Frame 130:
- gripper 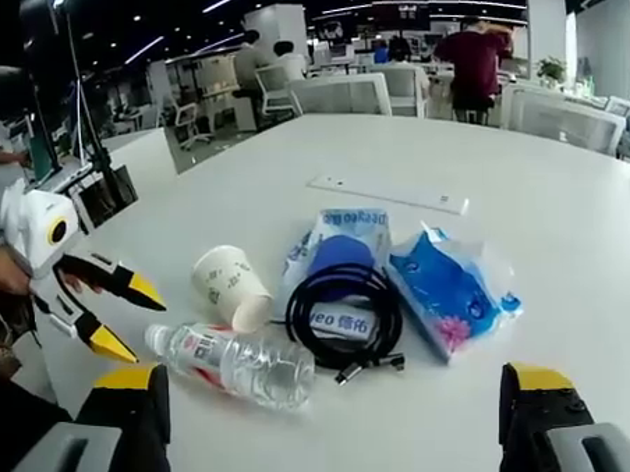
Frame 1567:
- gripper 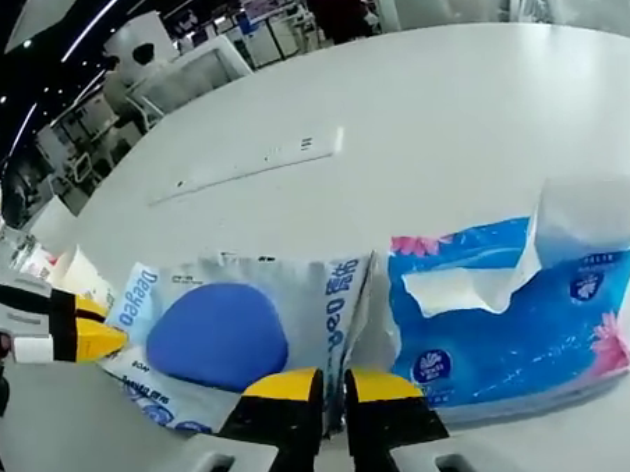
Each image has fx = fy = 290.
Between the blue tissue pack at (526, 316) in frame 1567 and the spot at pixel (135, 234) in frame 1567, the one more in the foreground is the blue tissue pack at (526, 316) in frame 1567.
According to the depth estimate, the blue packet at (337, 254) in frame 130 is 39.2 centimetres from the camera.
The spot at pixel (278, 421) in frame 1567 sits 7.1 centimetres from the camera.
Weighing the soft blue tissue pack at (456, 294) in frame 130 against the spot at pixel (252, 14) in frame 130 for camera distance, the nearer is the soft blue tissue pack at (456, 294) in frame 130.
